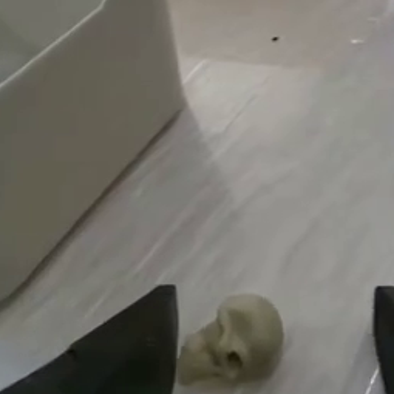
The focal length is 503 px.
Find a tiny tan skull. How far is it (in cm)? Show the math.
Position in the image: (235, 342)
Endpoints: (186, 340), (283, 340)
Size in the image = 283 - 186 = 97 px
True size: about 2.1 cm
Depth = focal length * true size / size in the image = 503 * 2.1 / 97 = 10.9 cm
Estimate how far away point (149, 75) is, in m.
0.16
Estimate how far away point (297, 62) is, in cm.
19.0
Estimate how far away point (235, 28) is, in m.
0.22
